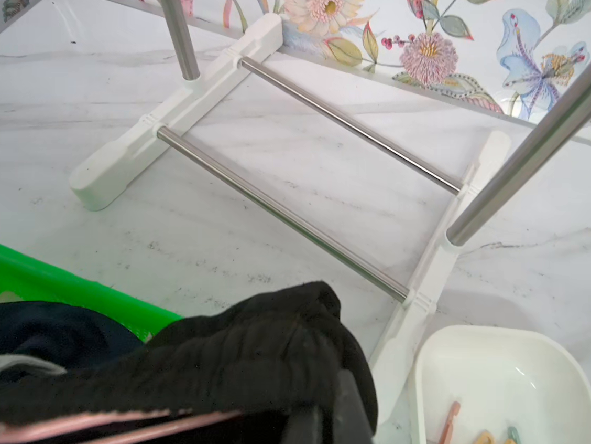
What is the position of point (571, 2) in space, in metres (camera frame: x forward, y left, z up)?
(0.412, -0.362, 0.267)

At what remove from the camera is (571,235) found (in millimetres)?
445

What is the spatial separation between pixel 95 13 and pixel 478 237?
0.703m

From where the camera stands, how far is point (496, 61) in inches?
20.04

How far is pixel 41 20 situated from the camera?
0.603 metres

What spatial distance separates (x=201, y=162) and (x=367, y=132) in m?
0.221

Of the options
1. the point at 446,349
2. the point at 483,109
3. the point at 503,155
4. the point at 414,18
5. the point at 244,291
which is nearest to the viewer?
the point at 446,349

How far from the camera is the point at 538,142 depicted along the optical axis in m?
0.238

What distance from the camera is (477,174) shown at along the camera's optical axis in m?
0.432

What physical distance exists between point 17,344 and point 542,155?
0.424 m

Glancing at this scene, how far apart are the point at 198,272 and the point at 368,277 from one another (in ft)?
0.631

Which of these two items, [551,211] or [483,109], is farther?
[483,109]

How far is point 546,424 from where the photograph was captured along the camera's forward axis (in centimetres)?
34.4

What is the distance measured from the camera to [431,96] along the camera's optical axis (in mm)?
571

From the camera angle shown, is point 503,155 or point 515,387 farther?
point 503,155

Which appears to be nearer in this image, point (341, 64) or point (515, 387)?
point (515, 387)

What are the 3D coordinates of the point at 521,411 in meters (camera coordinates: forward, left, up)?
(0.353, -0.231, -0.178)

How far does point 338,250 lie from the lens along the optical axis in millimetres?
397

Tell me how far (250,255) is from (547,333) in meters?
0.355

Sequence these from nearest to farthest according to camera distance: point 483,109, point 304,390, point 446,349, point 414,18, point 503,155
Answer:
1. point 304,390
2. point 446,349
3. point 503,155
4. point 414,18
5. point 483,109

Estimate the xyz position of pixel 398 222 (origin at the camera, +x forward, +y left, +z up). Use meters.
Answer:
(0.447, -0.135, 0.001)

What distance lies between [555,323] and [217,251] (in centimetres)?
40.6

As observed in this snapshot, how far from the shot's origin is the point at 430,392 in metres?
0.361
